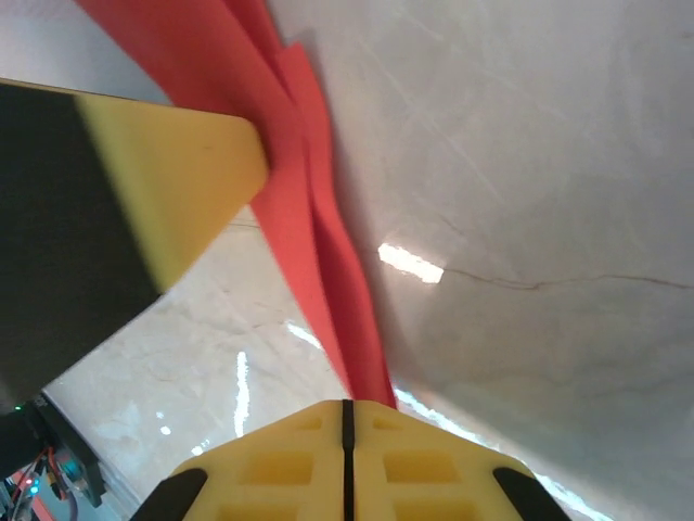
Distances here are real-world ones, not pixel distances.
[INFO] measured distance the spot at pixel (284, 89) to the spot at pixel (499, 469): 0.08 m
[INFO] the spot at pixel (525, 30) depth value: 0.06 m
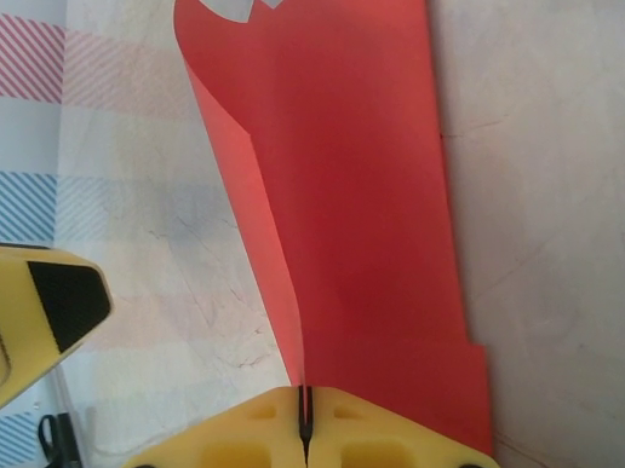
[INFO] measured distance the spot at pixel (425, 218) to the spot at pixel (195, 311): 0.13 m
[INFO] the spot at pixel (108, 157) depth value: 0.32 m
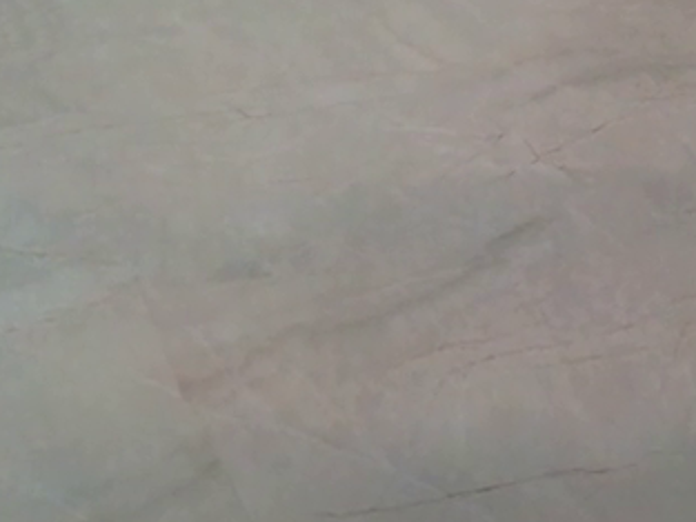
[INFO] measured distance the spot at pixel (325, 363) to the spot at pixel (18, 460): 0.07 m
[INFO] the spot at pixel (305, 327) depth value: 0.20 m
